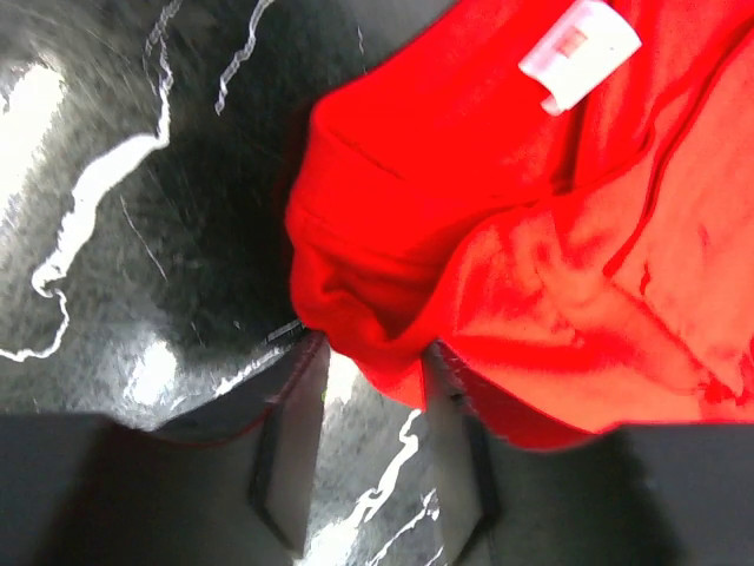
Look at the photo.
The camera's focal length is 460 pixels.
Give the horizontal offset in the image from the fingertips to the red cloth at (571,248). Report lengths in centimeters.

Estimate: 6.9 cm right.

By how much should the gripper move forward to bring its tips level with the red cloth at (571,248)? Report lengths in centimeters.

3.1 cm or so.

